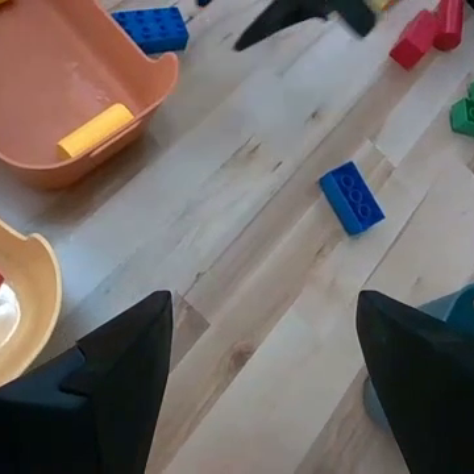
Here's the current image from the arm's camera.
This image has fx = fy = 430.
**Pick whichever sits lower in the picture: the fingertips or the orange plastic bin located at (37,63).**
the fingertips

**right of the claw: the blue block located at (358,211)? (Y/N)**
Y

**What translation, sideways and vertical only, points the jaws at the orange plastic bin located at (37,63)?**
left 0.166 metres and up 0.074 metres

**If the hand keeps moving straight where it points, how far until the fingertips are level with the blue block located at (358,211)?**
around 0.287 metres

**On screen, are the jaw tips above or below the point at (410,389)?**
above

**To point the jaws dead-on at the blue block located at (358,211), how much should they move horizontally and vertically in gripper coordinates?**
right 0.114 metres and down 0.054 metres

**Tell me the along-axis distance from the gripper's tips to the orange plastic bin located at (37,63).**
around 0.283 metres

